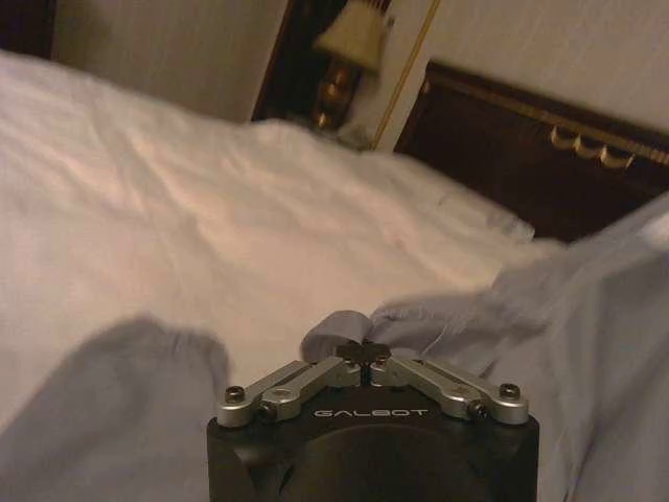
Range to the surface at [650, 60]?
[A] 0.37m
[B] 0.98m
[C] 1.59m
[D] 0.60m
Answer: C
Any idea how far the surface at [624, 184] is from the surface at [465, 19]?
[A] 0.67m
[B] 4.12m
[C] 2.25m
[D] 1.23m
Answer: D
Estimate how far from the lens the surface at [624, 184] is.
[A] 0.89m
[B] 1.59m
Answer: B
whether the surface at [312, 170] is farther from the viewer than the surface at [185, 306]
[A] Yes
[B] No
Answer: A
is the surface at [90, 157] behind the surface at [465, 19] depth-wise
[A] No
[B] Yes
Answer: A
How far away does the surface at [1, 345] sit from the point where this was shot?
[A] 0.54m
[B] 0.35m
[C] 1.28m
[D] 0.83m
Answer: B
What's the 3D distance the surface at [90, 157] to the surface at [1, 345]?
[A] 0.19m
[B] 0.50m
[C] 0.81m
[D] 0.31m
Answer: B
